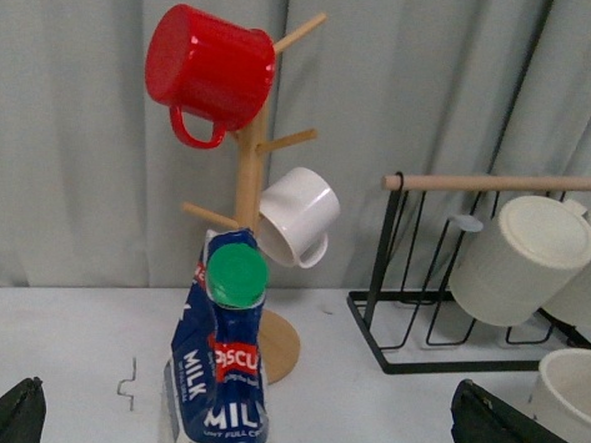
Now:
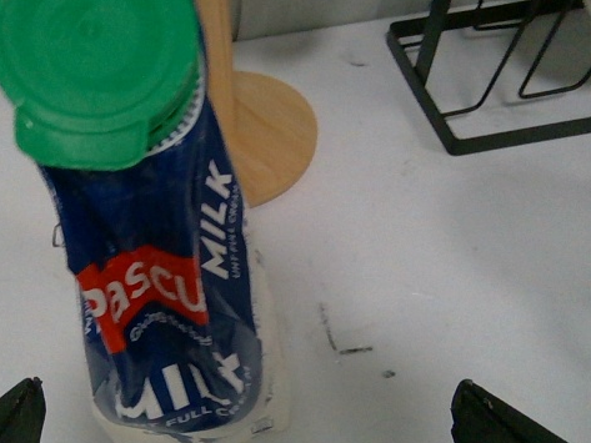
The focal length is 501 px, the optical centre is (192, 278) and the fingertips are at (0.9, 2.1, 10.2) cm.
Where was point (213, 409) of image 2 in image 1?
[247, 432]
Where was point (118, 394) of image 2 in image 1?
[210, 410]
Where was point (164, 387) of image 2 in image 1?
[229, 412]
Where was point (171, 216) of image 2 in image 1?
[249, 330]
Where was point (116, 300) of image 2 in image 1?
[223, 360]
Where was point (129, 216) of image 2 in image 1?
[235, 328]
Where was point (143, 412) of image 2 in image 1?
[218, 422]
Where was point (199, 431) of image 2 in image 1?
out of view
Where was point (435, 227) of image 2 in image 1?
[374, 415]
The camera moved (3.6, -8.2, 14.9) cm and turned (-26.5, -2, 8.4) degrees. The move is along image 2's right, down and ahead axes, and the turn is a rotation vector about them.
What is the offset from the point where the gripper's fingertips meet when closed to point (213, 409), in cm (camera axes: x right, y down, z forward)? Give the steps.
Match in image 1: (247, 432)
Lens distortion: small
Without the rotation = (247, 432) rotated by (26.5, 2, -8.4) degrees = (268, 185)
Shift in y = 185 - 409 = -224 px
Pixels from centre = 185 - 278 = -93 px
Depth = (focal length · move down - pixels from centre · move ahead) / shift = (501 · (-8.2) - (-93) · 14.9) / (-224) = (-4108.2 - (-1385.7)) / (-224) = -2722.5 / (-224) = 12.2 cm
Right of the camera = (x - centre x) · depth / focal length = (213 - 192) · 12.2 / 501 = 0.5 cm
Down from the camera = (y - centre y) · depth / focal length = (409 - 278) · 12.2 / 501 = 3.2 cm
Offset = (right, down, depth) - fingertips = (0.5, 3.2, 12.2) - (0.9, 2.1, 10.2) = (-0.4, 1.1, 2.0) cm
Would closing now pinch that exact spot? no
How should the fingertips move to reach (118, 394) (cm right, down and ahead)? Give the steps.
Match in image 1: (210, 410)
Lens distortion: small
Without the rotation = (210, 410) rotated by (26.5, 2, -8.4) degrees = (229, 169)
Shift in y = 169 - 394 = -225 px
Pixels from centre = 169 - 278 = -109 px
Depth = (focal length · move down - pixels from centre · move ahead) / shift = (501 · (-8.2) - (-109) · 14.9) / (-225) = (-4108.2 - (-1624.1)) / (-225) = -2484.1 / (-225) = 11.0 cm
Right of the camera = (x - centre x) · depth / focal length = (118 - 192) · 11.0 / 501 = -1.6 cm
Down from the camera = (y - centre y) · depth / focal length = (394 - 278) · 11.0 / 501 = 2.5 cm
Offset = (right, down, depth) - fingertips = (-1.6, 2.5, 11.0) - (0.9, 2.1, 10.2) = (-2.5, 0.4, 0.8) cm
Would closing now pinch that exact spot? maybe
